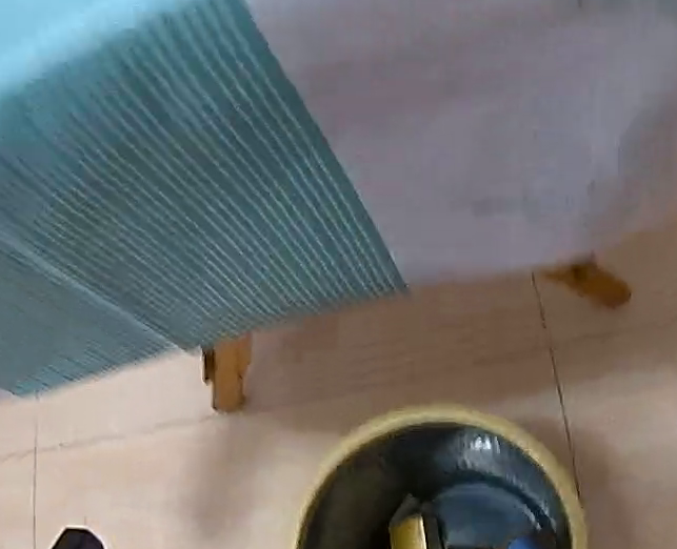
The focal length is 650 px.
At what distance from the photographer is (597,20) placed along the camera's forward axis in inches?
5.73

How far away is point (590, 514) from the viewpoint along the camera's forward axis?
2.049 ft

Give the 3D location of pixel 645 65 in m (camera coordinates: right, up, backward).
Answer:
(0.085, 0.061, -0.159)

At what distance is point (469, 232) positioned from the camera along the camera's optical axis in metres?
0.232

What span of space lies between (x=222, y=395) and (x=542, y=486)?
411mm

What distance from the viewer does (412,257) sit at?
0.244 meters

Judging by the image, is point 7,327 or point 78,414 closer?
point 7,327

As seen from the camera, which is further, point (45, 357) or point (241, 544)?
point (241, 544)

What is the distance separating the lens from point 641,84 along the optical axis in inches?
6.52

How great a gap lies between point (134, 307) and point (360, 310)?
0.580 metres

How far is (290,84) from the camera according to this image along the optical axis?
0.525 feet

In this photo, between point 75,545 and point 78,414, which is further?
point 78,414

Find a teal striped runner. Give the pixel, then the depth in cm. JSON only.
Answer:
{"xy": [52, 95], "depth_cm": 15.2}

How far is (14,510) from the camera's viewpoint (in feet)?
2.844

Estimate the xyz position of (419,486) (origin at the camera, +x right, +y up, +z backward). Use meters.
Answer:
(0.087, -0.220, -0.645)

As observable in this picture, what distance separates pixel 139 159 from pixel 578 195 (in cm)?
14.6

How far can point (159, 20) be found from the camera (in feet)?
0.459

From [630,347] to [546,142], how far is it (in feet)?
1.912
